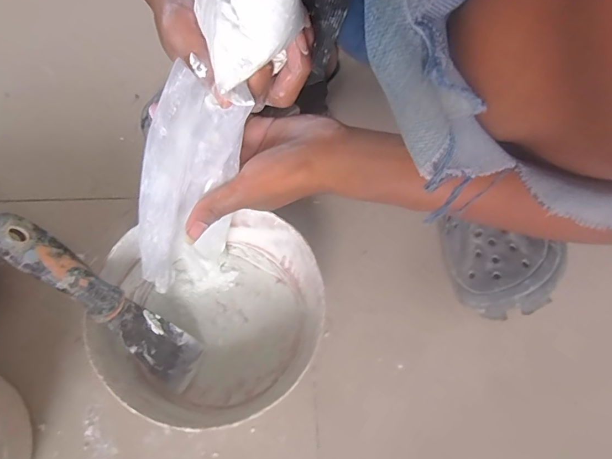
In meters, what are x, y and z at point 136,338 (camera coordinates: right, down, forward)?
(-0.144, 0.093, 0.350)

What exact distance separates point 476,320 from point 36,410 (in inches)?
16.62

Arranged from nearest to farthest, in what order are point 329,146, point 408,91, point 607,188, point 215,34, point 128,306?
1. point 408,91
2. point 607,188
3. point 215,34
4. point 329,146
5. point 128,306

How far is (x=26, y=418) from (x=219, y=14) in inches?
14.61

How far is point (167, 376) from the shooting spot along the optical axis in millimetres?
362

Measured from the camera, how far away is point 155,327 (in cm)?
36.3

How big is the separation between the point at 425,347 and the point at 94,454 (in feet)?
1.041

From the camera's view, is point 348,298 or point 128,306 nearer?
point 128,306

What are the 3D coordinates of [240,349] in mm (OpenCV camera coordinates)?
(-63, 116, 398)

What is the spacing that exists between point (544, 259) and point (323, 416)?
0.249 metres

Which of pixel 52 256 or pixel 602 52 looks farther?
pixel 52 256

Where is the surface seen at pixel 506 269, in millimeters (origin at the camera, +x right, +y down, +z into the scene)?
(185, 37, 390)

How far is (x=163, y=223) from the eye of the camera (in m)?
0.330

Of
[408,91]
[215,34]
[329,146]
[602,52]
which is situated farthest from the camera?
[329,146]

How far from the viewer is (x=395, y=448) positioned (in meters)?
0.377

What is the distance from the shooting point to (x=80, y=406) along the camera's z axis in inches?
14.67

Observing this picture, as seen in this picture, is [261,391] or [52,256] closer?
[52,256]

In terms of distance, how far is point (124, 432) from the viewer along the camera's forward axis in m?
0.366

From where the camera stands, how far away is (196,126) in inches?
11.38

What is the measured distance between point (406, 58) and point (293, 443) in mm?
343

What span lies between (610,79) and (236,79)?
0.679ft

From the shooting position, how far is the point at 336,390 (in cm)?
39.3

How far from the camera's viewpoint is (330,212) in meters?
0.443
